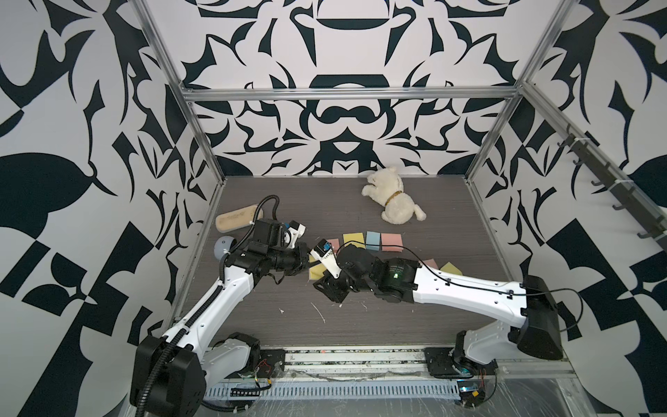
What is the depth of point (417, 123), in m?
1.060
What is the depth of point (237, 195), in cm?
120.1
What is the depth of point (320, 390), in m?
0.716
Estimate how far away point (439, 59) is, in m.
0.865
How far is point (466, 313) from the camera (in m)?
0.478
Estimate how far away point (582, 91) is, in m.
0.715
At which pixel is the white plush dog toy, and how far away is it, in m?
(385, 187), 1.054 m
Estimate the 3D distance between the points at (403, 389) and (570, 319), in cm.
51.2
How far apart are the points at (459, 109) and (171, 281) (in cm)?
122.2
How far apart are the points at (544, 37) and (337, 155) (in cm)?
78.4
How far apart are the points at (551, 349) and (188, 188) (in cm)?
112.3
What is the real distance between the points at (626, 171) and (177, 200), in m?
1.283
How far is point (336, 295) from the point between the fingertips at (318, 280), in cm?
10.8
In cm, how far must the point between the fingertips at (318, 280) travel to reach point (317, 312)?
19.3
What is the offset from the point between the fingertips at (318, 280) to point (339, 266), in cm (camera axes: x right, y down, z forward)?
5.5, -7.9, -17.7
